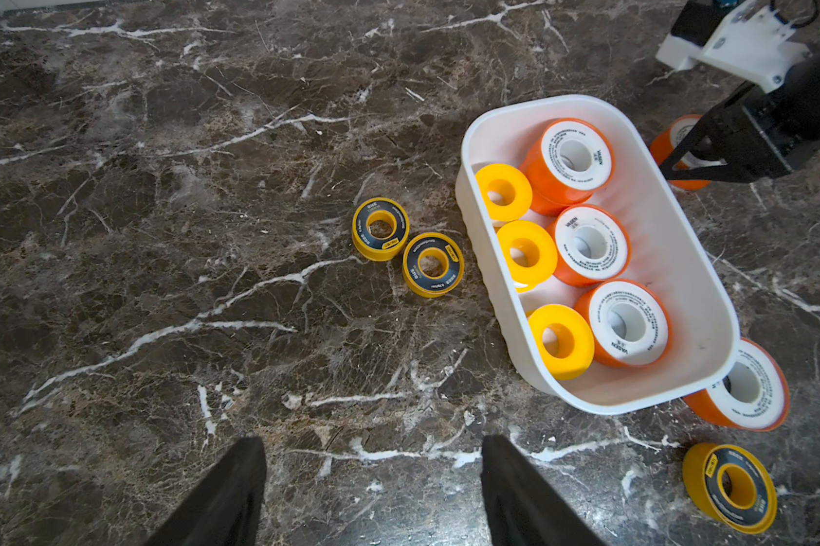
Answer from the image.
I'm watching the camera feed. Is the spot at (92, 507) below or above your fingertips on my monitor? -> below
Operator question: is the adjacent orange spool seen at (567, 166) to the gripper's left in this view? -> no
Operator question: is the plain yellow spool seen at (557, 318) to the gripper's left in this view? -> no
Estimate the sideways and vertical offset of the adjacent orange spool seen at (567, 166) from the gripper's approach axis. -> right by 17.9 cm, up by 3.0 cm
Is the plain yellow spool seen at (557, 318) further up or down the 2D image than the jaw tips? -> up
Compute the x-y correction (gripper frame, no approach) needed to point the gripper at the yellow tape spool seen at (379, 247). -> right by 0.8 cm, down by 3.5 cm
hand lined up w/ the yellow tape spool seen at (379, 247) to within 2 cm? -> no
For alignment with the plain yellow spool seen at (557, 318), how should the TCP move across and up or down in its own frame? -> right by 15.9 cm, down by 7.5 cm
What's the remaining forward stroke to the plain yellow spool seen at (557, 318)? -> ~16.7 cm
